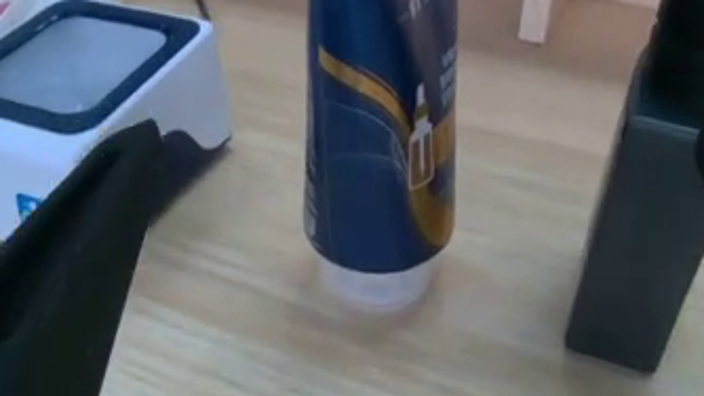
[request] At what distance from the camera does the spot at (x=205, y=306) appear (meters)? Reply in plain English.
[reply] In camera coordinates, the spot at (x=205, y=306) has a depth of 0.29 meters.
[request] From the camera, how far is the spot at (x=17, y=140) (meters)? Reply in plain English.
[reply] Seen from the camera, the spot at (x=17, y=140) lies at a depth of 0.27 meters.
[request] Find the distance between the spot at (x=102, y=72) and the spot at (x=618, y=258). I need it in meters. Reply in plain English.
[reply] The distance separating the spot at (x=102, y=72) and the spot at (x=618, y=258) is roughly 0.22 meters.
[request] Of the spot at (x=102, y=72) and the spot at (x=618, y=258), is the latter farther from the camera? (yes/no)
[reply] no
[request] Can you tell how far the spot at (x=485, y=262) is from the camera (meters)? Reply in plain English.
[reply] Relative to the camera, the spot at (x=485, y=262) sits at a depth of 0.30 meters.
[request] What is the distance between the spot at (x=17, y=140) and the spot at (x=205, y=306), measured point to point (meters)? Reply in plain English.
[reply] The vector from the spot at (x=17, y=140) to the spot at (x=205, y=306) has a length of 0.10 meters.
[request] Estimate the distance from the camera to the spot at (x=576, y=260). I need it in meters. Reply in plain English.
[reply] In camera coordinates, the spot at (x=576, y=260) has a depth of 0.30 meters.
